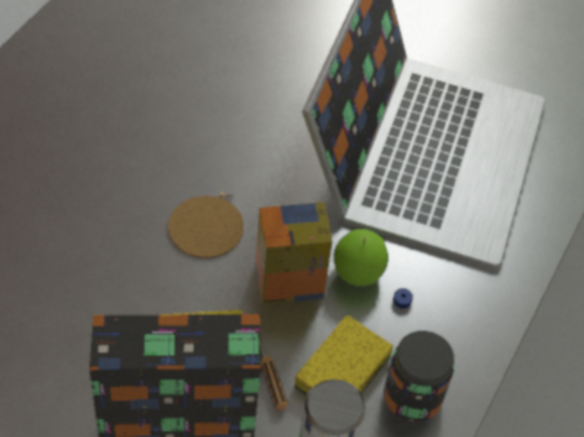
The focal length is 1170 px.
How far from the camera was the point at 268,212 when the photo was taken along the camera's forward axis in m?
1.396

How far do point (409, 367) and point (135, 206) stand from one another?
447mm

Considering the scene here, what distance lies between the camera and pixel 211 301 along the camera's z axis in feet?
4.805

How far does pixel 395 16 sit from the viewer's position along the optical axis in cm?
166.0

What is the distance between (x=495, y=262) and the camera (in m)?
1.513

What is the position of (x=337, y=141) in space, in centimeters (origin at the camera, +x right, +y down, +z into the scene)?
(5.8, -9.9, 149.3)

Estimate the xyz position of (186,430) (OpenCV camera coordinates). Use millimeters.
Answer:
(-112, 227, 1267)

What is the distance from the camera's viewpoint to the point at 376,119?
1.620 metres

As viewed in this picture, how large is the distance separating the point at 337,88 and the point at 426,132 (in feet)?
0.691

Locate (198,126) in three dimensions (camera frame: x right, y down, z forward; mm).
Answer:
(-130, -129, 1633)

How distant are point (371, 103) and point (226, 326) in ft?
1.692

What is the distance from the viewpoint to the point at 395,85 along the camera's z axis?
5.524 ft

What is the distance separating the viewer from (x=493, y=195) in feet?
5.182

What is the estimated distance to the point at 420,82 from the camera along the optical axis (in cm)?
169.6

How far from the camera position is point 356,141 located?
1555 millimetres
